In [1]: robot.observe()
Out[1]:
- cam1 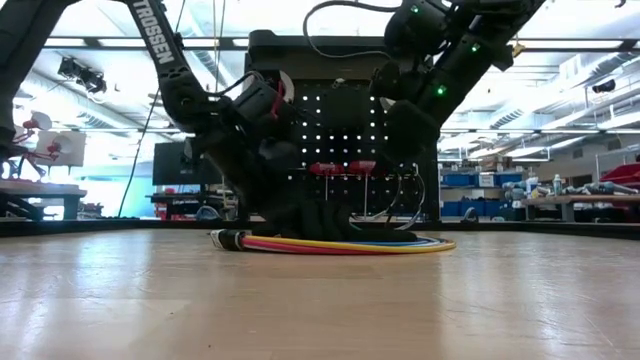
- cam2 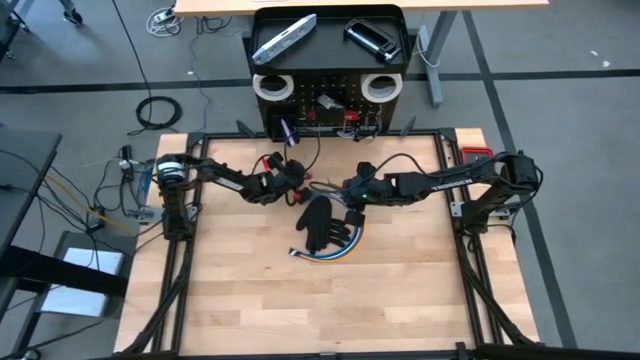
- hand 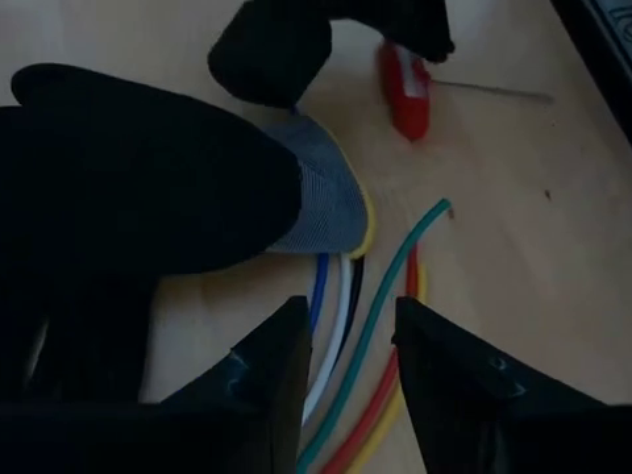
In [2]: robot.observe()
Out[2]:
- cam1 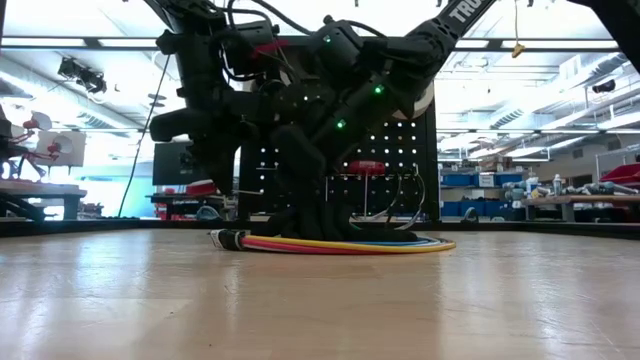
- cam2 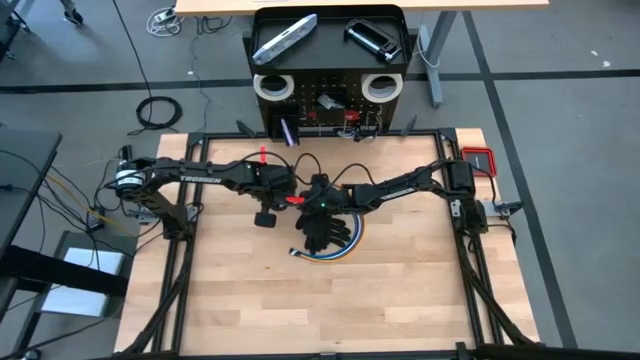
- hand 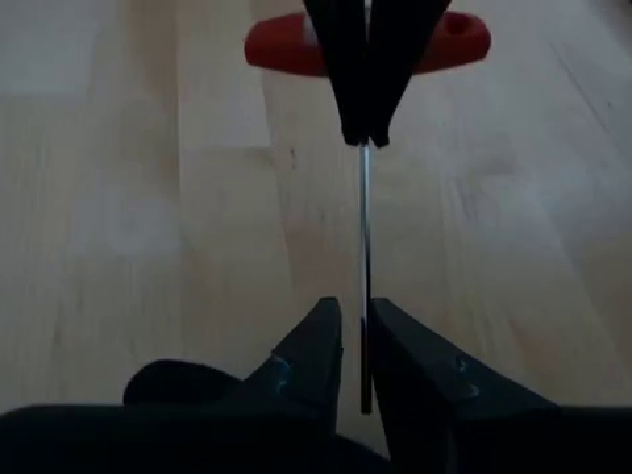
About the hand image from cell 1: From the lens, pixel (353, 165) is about twenty-four centimetres away.
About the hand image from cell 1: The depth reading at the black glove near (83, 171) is sixteen centimetres.
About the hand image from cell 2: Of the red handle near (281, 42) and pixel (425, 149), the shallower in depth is the red handle near (281, 42).
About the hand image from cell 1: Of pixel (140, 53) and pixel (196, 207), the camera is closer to pixel (196, 207).
